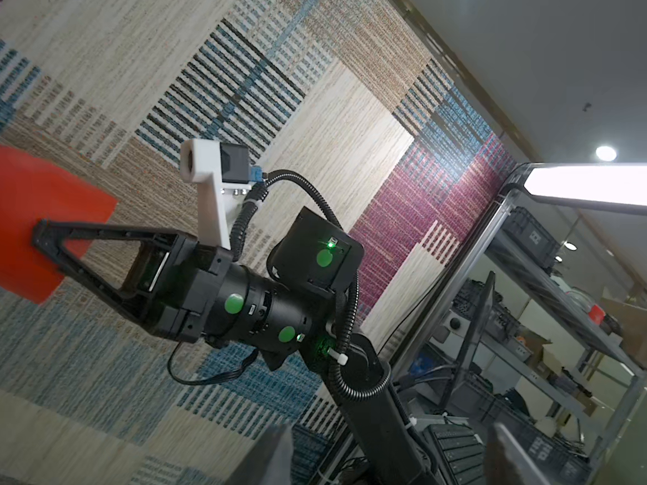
- distance camera the spot at 178,74
- 60.8 cm
- What's the depth of the spot at 266,39 in this frame?
- 61.6 cm
- In this picture, how far from the camera is the spot at 288,345?
- 36.9 cm
- The spot at 417,342 — depth?
- 75.1 cm
- What distance is the spot at 539,458 from the camera at?
- 243.3 cm
- How far away from the viewer does the spot at 371,297 sit?
- 74.1 cm
- Give me the range from the camera to the spot at 614,66.
- 155.6 cm
- For the log: distance between the spot at 266,39 and the spot at 288,345?
- 47.1 cm
